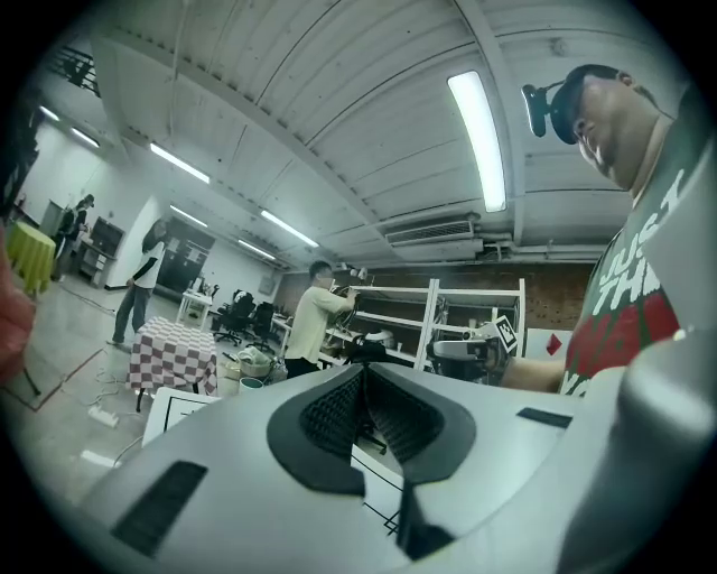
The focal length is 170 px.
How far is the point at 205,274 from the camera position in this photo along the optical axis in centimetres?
459.2

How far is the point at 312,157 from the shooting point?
1.684m

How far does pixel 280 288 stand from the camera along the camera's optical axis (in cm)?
597.4

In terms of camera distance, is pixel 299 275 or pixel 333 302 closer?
pixel 333 302

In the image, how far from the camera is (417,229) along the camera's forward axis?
2295 millimetres

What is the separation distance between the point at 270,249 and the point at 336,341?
393.9cm

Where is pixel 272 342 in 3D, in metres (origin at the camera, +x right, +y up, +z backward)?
(-2.673, -1.759, -4.625)

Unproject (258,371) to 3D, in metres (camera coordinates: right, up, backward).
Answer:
(-1.248, -1.060, -1.731)

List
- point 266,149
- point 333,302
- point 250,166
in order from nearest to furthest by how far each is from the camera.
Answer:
point 333,302
point 266,149
point 250,166

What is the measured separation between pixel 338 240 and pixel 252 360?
2852mm

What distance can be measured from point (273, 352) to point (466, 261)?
461.5 cm

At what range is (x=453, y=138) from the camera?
3.758ft

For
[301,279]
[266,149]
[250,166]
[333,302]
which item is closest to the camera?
[333,302]

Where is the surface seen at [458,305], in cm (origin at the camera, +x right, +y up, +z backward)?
(145.5, -31.3, -230.3)

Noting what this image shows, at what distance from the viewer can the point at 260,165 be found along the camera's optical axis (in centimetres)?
198.3

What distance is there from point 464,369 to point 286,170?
9.281ft

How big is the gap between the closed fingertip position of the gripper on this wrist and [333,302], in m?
1.175

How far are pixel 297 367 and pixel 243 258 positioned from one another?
5.723 meters

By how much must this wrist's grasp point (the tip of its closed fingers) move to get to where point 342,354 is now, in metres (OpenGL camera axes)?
(-0.346, -1.211, -2.776)

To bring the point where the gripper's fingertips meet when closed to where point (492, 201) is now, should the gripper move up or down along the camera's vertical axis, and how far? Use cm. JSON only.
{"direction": "up", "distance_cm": 82.6}

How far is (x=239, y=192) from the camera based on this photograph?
268.3 cm

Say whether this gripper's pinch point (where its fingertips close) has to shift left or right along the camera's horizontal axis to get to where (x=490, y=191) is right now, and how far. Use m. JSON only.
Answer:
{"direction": "right", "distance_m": 1.123}

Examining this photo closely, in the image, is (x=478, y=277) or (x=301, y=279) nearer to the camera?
(x=478, y=277)

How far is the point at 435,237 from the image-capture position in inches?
86.78

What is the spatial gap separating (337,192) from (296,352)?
191.6 cm

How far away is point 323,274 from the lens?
1.428 meters

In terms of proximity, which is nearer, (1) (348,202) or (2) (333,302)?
(2) (333,302)
